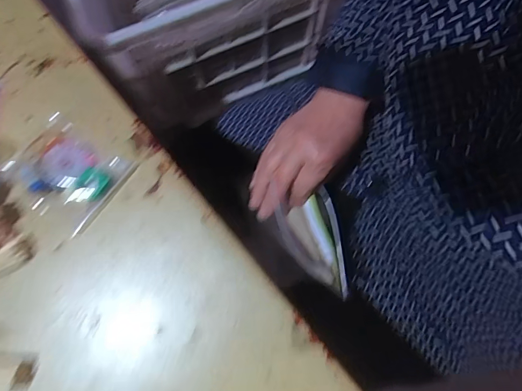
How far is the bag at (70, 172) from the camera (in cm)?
35.1
